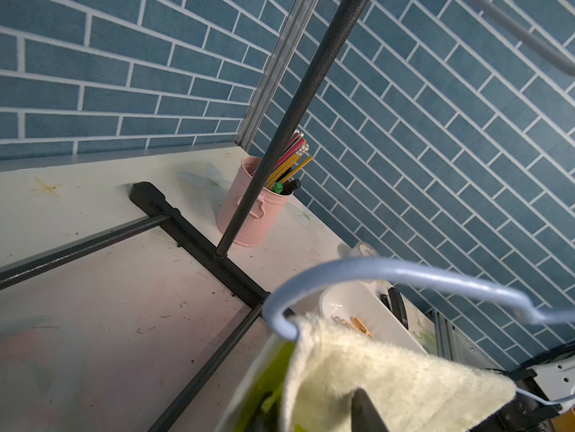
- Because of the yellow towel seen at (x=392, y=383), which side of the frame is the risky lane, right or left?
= right
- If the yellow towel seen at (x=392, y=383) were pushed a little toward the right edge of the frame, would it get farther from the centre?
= yes
